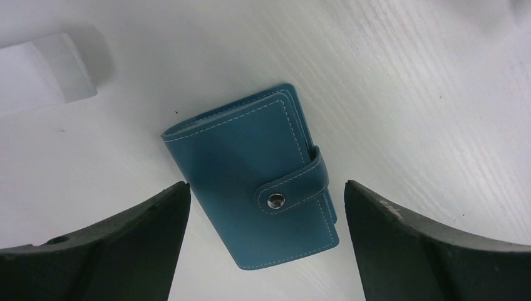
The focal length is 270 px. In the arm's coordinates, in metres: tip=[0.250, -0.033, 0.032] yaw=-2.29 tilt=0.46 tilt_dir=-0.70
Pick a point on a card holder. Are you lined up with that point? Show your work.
Card holder: at (246, 153)
Where the gripper would land: (266, 185)
Offset right in the image ≈ -0.010 m
Offset up in the image ≈ 0.018 m
Image right, in the arm's axes = (cos(yaw), sin(yaw)) = (cos(-2.29), sin(-2.29)) = (-0.659, -0.752)
Image up, in the arm's axes = (-sin(yaw), cos(yaw)) = (0.752, -0.659)
Move = offset right × image right + offset up × image up = -0.010 × (-0.659, -0.752) + 0.018 × (0.752, -0.659) = (0.020, -0.004) m
New position = tip + move = (0.250, -0.033) + (0.020, -0.004) = (0.270, -0.037) m
Distance to move = √(0.020² + (-0.004)²) = 0.02040 m
Lined up (within 0.02 m)? 0.02040 ≥ 0.02, so no
